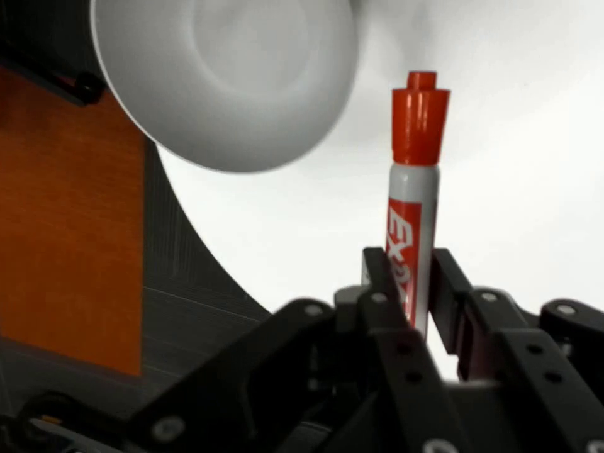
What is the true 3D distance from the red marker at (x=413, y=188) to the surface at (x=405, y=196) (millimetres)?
~4 mm
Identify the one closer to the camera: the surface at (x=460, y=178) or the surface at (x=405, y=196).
the surface at (x=405, y=196)
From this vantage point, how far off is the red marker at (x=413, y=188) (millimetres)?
~147 mm
